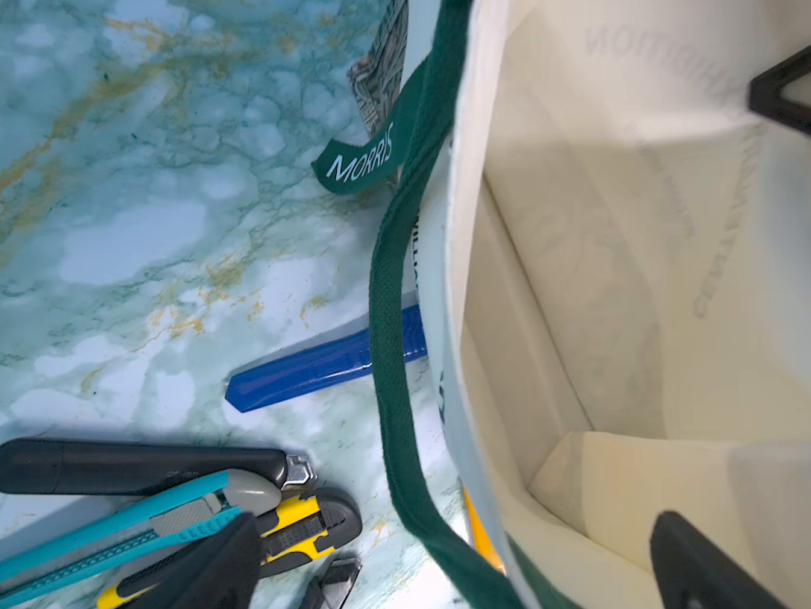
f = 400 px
The z-distance from the camera to the blue knife seen at (x=302, y=366) is 0.270 m.
Laterally, the blue knife seen at (x=302, y=366) lies away from the gripper tips by 0.097 m to the left.
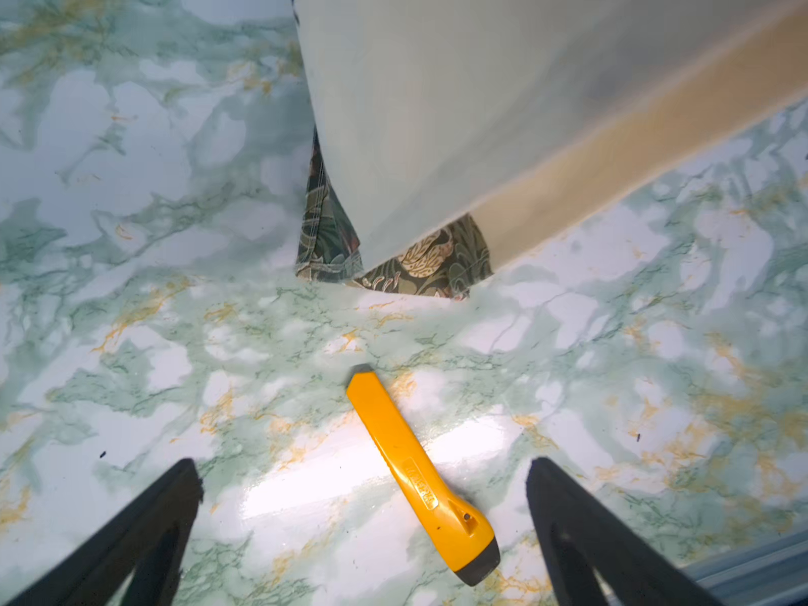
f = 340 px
The z-distance from the camera to the orange art knife is 0.228 m.
Laterally, the orange art knife lies away from the gripper tips by 0.043 m to the right.
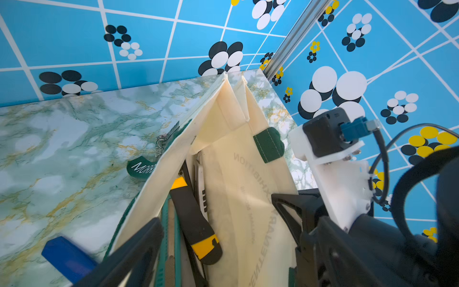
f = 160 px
The z-distance from the camera to the black-and-yellow art knife seen at (x=195, y=224) is 0.275 m.
Laterally, the black-and-yellow art knife seen at (x=195, y=224) lies away from the gripper tips by 0.071 m to the left.
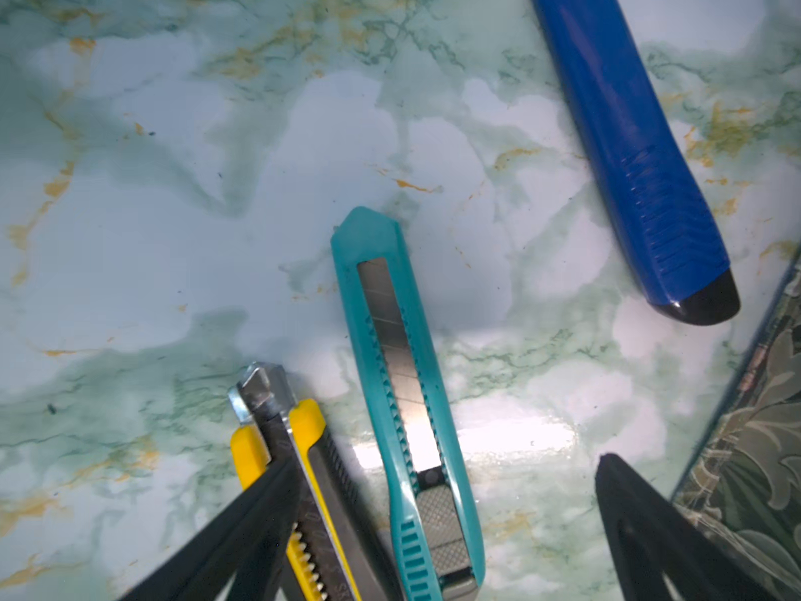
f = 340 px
The z-distance from the camera to the blue knife seen at (x=638, y=172) is 0.122 m.
Laterally, the yellow-black knife seen at (x=310, y=468) lies away from the gripper tips by 0.045 m to the left.
